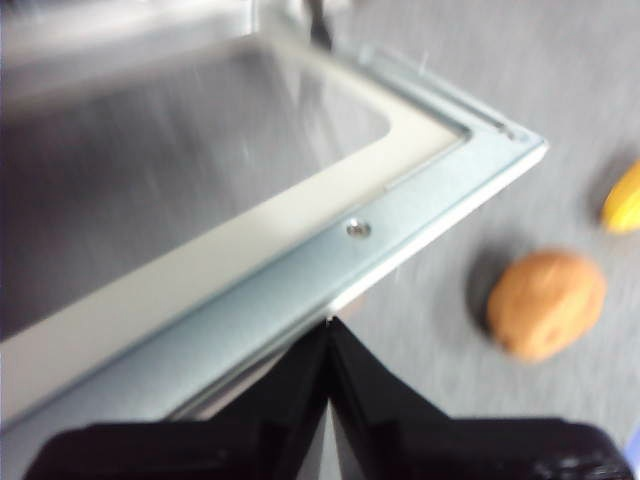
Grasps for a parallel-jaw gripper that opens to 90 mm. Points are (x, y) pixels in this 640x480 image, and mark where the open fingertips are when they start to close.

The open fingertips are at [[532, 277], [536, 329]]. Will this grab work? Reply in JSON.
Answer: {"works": false, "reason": "too_narrow"}

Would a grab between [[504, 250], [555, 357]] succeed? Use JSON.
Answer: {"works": true}

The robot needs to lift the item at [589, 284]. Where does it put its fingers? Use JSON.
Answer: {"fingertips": [[531, 236], [537, 372]]}

